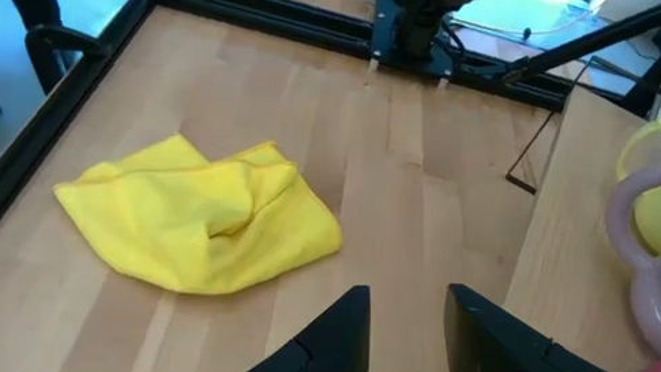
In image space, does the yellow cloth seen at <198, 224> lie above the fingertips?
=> Yes
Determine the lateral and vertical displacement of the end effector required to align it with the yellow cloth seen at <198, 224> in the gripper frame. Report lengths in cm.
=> Left by 14.8 cm / down by 6.4 cm
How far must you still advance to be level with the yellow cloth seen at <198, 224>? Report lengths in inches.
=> 9.3 in
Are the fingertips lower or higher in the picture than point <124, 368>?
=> Higher
